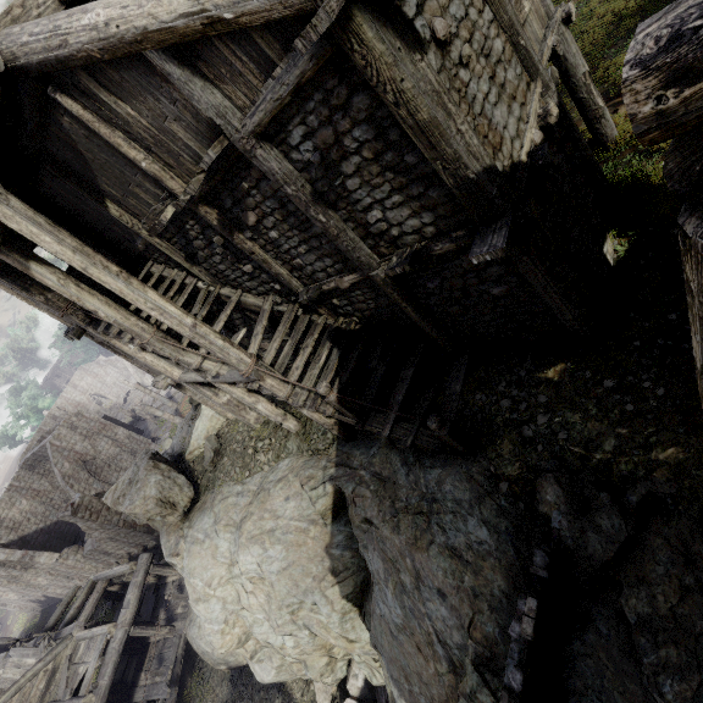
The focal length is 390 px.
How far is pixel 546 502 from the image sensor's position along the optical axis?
5.72m

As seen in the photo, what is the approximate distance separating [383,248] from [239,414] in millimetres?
8385

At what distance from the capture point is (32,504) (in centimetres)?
3565

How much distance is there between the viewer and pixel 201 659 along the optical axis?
17.5 m

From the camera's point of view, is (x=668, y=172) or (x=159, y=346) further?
(x=159, y=346)

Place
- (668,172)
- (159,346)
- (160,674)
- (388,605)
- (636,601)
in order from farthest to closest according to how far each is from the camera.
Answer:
(160,674) > (159,346) > (388,605) > (636,601) > (668,172)

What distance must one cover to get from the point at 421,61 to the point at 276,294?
20.6 feet

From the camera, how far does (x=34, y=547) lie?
34.3m

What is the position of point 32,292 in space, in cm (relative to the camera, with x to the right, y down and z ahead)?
(-764, -140, 952)

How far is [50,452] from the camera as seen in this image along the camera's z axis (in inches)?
1188

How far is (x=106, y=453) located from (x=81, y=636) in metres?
19.4

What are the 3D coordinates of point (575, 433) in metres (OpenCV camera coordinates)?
(3.50, 1.29, 6.01)

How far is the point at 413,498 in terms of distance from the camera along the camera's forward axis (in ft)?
24.7

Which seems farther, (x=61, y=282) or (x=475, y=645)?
(x=61, y=282)

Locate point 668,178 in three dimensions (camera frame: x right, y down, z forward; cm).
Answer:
(149, -81, 183)

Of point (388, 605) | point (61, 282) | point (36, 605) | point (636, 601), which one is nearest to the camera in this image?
point (636, 601)

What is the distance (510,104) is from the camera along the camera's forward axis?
17.7 feet

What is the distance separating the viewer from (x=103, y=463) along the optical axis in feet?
107

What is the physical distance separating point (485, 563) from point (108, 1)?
358 inches

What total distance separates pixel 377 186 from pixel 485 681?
22.7ft

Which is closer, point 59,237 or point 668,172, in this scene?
point 668,172

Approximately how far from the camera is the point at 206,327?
750 cm

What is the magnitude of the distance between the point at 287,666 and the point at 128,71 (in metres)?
15.6
